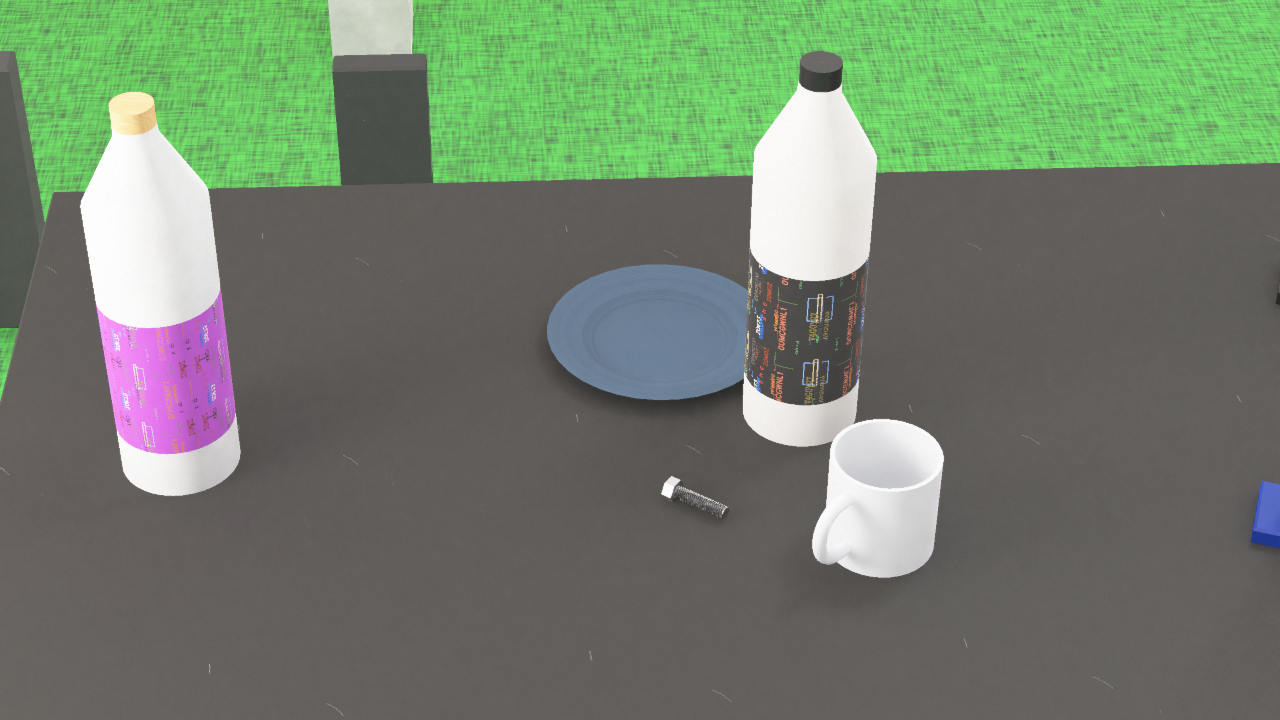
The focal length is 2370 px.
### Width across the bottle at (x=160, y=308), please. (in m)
Probably around 0.09 m.

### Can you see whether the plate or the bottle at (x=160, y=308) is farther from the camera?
The plate is further.

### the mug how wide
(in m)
0.08 m wide.

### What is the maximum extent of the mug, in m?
close to 0.11 m

